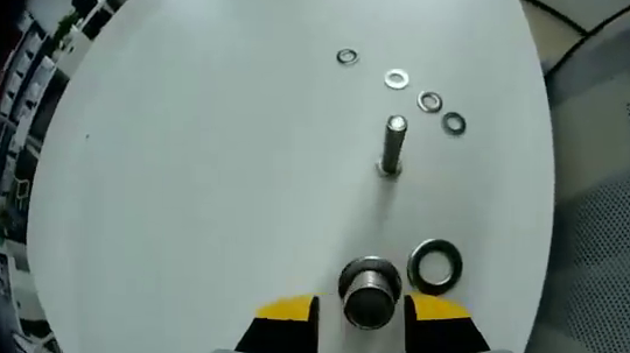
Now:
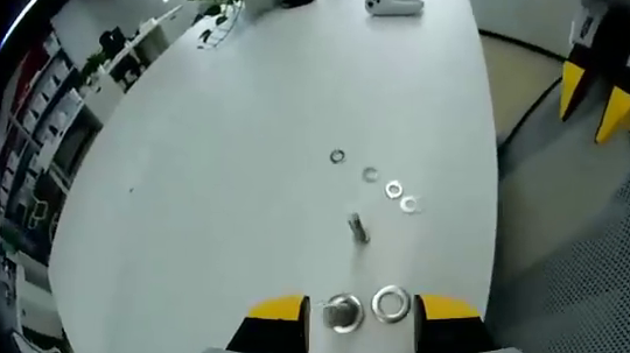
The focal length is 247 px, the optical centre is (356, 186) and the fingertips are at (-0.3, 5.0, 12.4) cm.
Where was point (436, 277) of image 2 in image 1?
[493, 225]
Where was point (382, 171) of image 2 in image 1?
[410, 77]
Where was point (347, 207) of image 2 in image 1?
[363, 122]
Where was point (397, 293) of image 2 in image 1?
[442, 250]
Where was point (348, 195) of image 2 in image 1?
[364, 105]
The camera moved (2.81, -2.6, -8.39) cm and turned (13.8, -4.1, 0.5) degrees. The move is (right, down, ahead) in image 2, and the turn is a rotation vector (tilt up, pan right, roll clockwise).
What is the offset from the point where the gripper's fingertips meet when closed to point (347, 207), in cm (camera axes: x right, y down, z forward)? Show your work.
Same point in image 1: (363, 122)
Lens distortion: small
Without the rotation = (363, 122) rotated by (-13.8, 4.1, -0.5) degrees = (380, 183)
Disparity in x = 380 − 347 = 33 px
Pixels from centre = 380 − 356 = 24 px
Depth = (focal length × move right − pixels from centre × move ahead) ÷ disparity = (247 × 2.81 − 24 × (-8.39)) ÷ 33 = (694.07 − (-201.36)) ÷ 33 = 895.43 ÷ 33 = 27.1 cm
Right of the camera = (x − centre x) × depth ÷ focal length = (347 − 356) × 27.1 ÷ 247 = -1.0 cm
Down from the camera = (y − centre y) × depth ÷ focal length = (207 − 186) × 27.1 ÷ 247 = 2.3 cm
Offset = (right, down, depth) − fingertips = (-1.0, 2.3, 27.1) − (-0.3, 5.0, 12.4) = (-0.7, -2.7, 14.7) cm
Between the fingers? no
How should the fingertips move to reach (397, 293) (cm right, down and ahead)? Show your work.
Same point in image 1: (442, 250)
Lens distortion: small
Without the rotation = (442, 250) rotated by (-13.8, 4.1, -0.5) degrees = (473, 321)
Disparity in x = 473 − 397 = 76 px
Pixels from centre = 473 − 356 = 117 px
Depth = (focal length × move right − pixels from centre × move ahead) ÷ disparity = (247 × 2.81 − 117 × (-8.39)) ÷ 76 = (694.07 − (-981.63)) ÷ 76 = 1675.7 ÷ 76 = 22.0 cm
Right of the camera ≈ 4.0 cm
Down from the camera ≈ 10.3 cm
Offset = (right, down, depth) − fingertips = (4.0, 10.3, 22.0) − (-0.3, 5.0, 12.4) = (4.3, 5.3, 9.6) cm
Between the fingers? no
